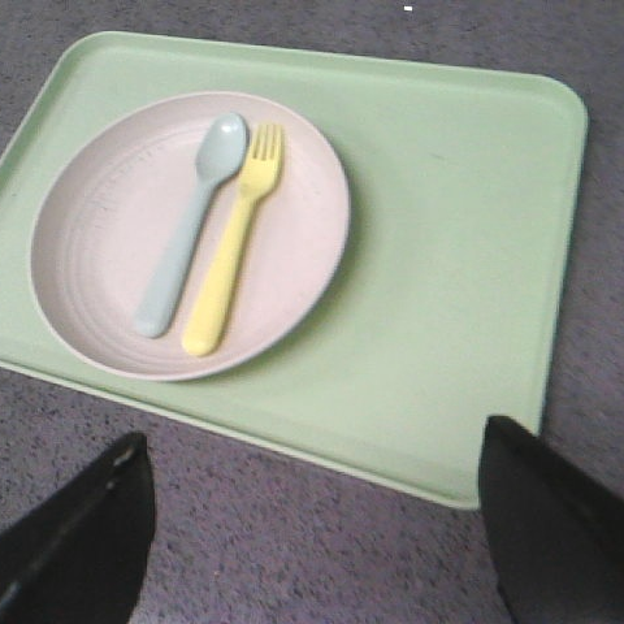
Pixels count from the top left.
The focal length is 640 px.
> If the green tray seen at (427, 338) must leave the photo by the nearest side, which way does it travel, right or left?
right
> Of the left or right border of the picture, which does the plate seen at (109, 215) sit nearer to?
left
